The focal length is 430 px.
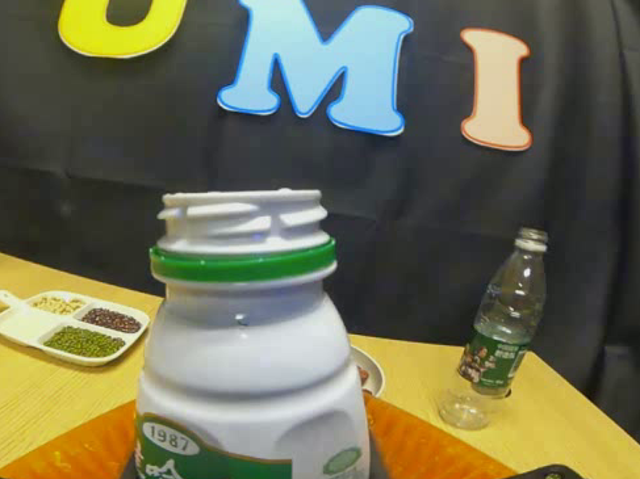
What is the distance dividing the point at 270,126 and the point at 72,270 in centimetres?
49.9

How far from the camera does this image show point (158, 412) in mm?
82

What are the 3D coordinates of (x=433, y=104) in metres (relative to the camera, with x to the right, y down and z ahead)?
(0.219, -0.287, 0.757)

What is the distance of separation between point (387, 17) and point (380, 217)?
44.7 centimetres

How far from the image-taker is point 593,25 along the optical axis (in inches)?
29.30

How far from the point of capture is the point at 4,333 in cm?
35.0

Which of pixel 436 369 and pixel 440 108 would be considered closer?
pixel 436 369

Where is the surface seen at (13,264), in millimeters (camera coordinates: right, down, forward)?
(-526, 55, 610)

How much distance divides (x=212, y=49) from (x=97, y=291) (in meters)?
0.537

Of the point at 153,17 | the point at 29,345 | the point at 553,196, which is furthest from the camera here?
the point at 553,196

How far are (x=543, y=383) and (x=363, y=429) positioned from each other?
53.3 cm

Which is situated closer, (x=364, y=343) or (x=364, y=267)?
(x=364, y=343)

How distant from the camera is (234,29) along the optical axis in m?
0.710

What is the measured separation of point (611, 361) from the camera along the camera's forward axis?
700 mm

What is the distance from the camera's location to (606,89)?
2.450ft

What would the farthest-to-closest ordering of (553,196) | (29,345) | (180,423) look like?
(553,196), (29,345), (180,423)

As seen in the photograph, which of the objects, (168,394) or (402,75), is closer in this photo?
(168,394)

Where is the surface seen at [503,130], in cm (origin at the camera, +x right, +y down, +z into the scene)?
(37.0, -24.0, 77.5)

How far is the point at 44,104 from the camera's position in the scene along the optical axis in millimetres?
700

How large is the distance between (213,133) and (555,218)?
2.302 feet

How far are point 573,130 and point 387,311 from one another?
0.589 meters

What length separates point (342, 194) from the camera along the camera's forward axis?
2.505 feet

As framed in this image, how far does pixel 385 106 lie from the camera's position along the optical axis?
748 mm
